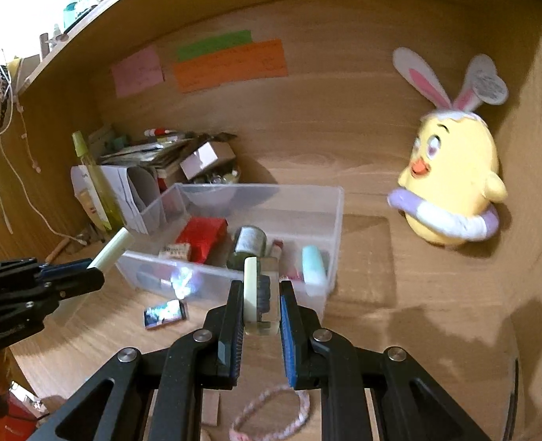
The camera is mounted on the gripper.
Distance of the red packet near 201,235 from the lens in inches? 12.6
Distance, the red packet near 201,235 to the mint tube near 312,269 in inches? 6.1
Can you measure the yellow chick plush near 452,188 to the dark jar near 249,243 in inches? 9.5
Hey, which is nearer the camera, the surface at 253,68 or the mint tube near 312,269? mint tube near 312,269
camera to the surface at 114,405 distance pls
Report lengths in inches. 1.5
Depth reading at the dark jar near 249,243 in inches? 10.6
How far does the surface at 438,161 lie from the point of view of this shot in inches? 8.8
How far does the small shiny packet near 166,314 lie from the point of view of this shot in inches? 9.7
